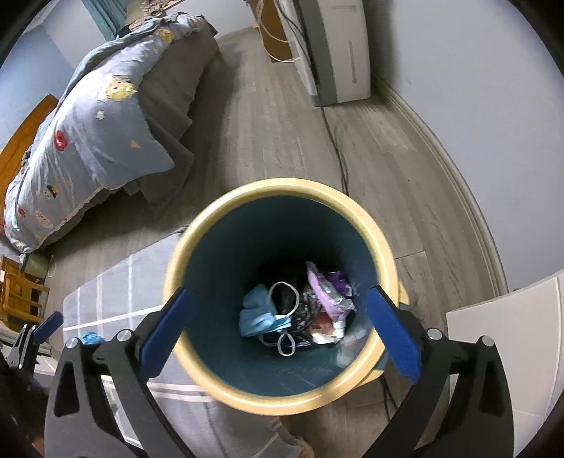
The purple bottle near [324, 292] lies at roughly 321 millimetres from the camera.
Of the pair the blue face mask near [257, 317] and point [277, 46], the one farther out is point [277, 46].
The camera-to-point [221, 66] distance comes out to 1259 millimetres.
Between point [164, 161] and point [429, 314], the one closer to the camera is point [429, 314].
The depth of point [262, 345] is 359 millimetres.
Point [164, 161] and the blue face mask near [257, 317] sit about 472 millimetres from each other.
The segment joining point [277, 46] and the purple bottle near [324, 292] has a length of 1324 millimetres.
